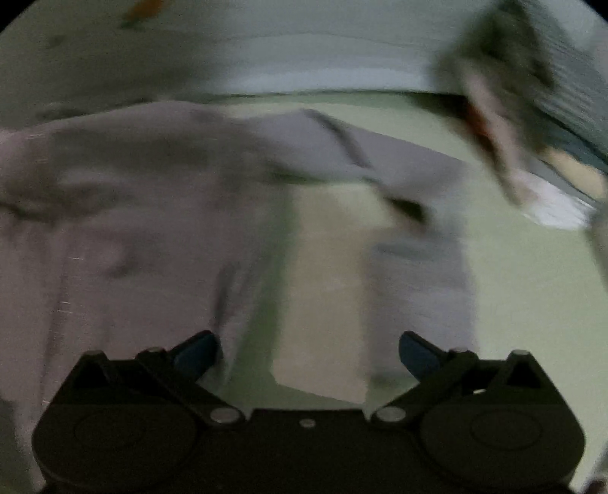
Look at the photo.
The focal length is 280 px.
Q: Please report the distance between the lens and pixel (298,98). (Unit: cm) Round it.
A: Around 32 centimetres.
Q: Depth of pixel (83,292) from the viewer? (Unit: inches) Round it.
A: It's 5 inches away.
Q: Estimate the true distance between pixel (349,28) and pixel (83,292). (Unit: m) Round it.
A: About 0.38 metres, straight-line.
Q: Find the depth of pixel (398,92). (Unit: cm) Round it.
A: It's 39 centimetres away.
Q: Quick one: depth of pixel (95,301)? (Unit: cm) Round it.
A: Maybe 14 centimetres.
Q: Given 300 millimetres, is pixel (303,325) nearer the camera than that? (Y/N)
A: Y
